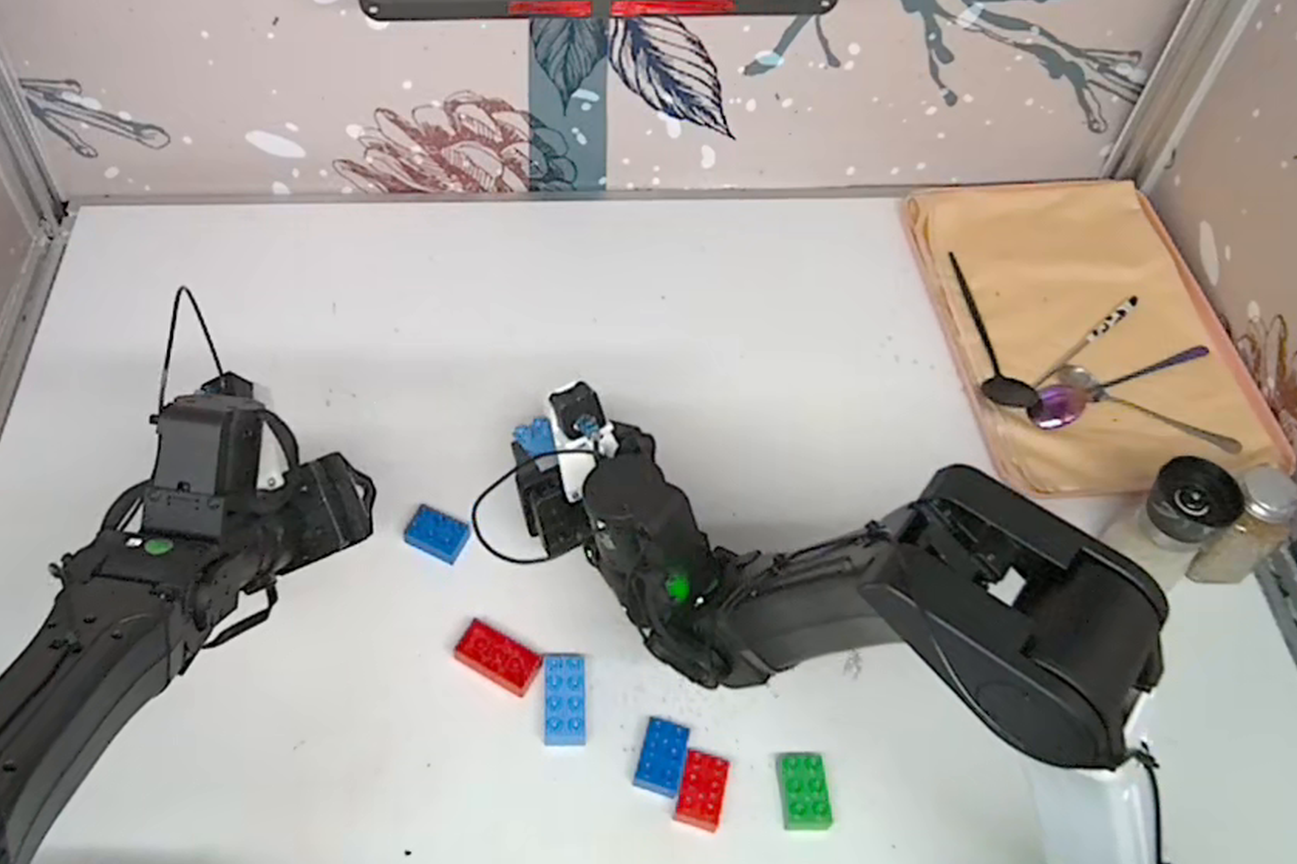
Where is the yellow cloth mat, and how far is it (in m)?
(1102, 351), 1.093 m
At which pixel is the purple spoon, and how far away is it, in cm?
(1056, 408), 104.8 cm
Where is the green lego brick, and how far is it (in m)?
(806, 799), 0.817 m
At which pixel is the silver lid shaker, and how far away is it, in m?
(1273, 500), 0.869 m
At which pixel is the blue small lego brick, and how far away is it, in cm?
(660, 761), 83.7 cm
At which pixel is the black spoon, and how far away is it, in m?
(1010, 390), 1.060 m
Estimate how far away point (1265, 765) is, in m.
0.850
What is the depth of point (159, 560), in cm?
62.7
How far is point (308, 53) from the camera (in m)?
1.153
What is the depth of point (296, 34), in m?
1.133
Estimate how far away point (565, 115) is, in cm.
121.6
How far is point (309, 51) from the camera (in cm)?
115.3
